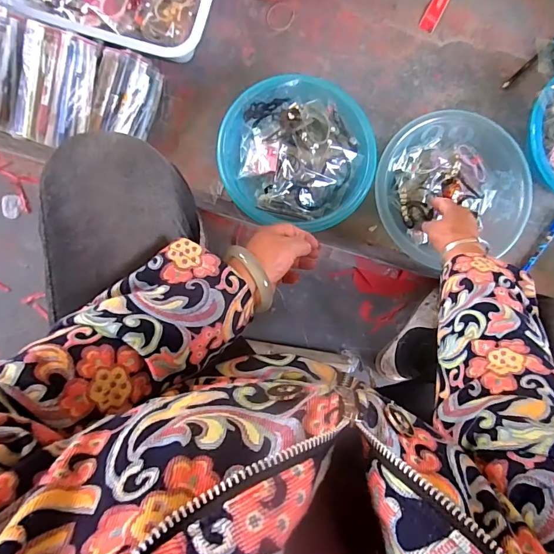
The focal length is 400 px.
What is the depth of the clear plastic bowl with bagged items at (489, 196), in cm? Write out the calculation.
Opposite edges: (438, 110), (437, 270)
True span: about 25.4 cm
Apparent span = sqrt((438 - 437)^2 + (270 - 110)^2) = 160 px
Distance = focal length * true span / apparent span = 400 * 25.4 / 160 = 63.5 cm
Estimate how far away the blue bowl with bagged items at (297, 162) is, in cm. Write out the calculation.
Opposite edges: (216, 153), (377, 153)
True span: about 24.7 cm
Apparent span = 377 - 216 = 161 px
Distance = focal length * true span / apparent span = 400 * 24.7 / 161 = 61.4 cm
